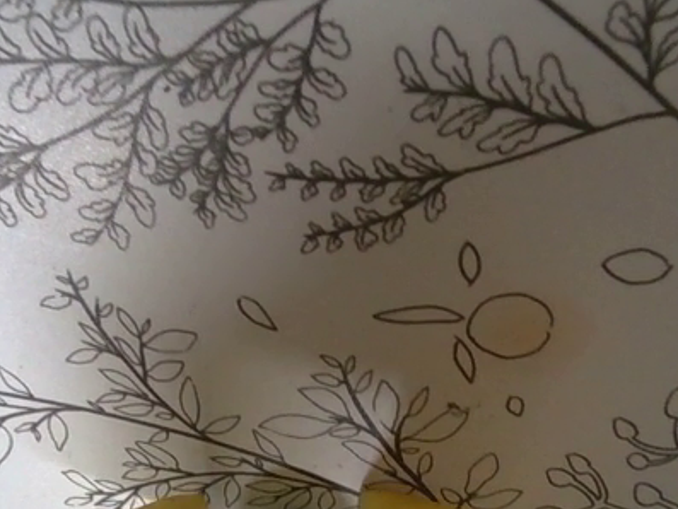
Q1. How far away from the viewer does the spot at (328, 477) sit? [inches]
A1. 3.5 inches

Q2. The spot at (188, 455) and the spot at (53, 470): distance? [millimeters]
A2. 22 millimeters

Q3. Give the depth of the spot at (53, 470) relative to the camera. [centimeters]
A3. 9.2 centimeters

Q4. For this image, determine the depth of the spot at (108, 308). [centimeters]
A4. 7.6 centimeters

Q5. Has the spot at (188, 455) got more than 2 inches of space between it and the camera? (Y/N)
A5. Y

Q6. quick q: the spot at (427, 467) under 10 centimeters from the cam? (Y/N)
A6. Y

